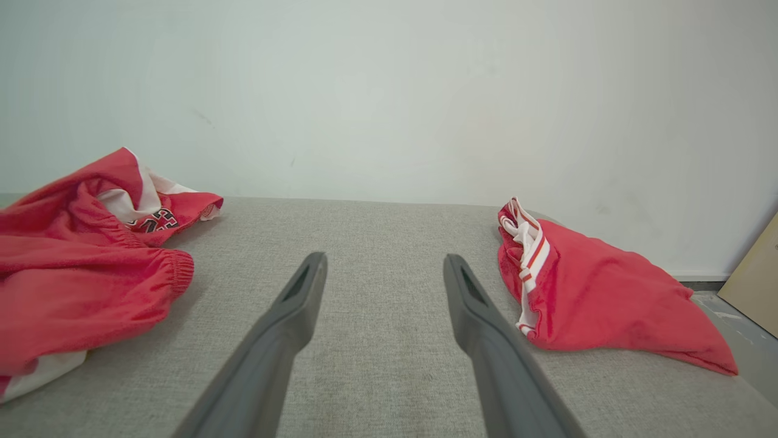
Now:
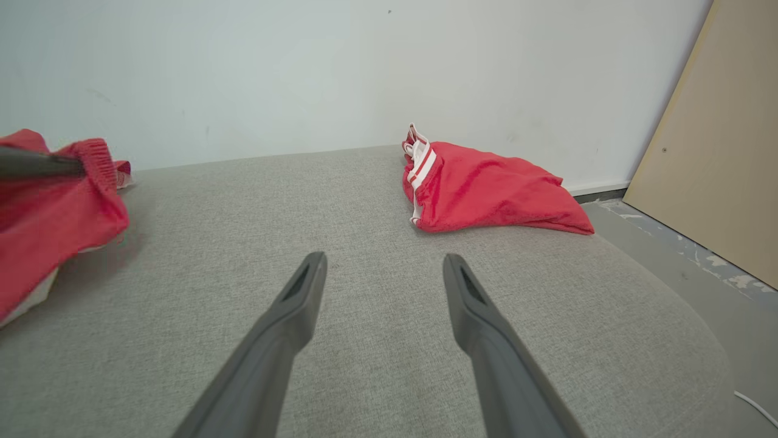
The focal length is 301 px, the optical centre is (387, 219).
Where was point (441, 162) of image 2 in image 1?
[556, 255]
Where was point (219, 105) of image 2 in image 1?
[308, 140]
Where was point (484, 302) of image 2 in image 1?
on the gripper
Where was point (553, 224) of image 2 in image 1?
[690, 358]
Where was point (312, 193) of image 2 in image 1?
[398, 262]
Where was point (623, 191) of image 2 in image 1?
[720, 284]
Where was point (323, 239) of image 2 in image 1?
[414, 333]
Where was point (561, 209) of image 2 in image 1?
[703, 341]
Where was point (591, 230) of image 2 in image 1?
[734, 371]
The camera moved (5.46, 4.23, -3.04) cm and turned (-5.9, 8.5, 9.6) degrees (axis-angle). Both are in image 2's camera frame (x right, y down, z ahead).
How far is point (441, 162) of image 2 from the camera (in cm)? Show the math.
Same point in image 1: (556, 255)
Lens distortion: small
Corrected for the turn = (556, 255) rotated by (5.9, -8.5, -9.6) degrees = (502, 199)
Parallax in x = 502 - 441 = 61 px
Pixels from centre = 502 - 387 = 115 px
Depth = (focal length * move right - pixels from centre * move ahead) / parallax = (301 * 5.46 - 115 * (-3.04)) / 61 = (1643.46 - (-349.6)) / 61 = 1993.06 / 61 = 32.7 cm
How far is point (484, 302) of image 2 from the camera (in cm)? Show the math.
Same point in image 1: it moves with the camera, so can't triangulate
Depth: about 8.5 cm
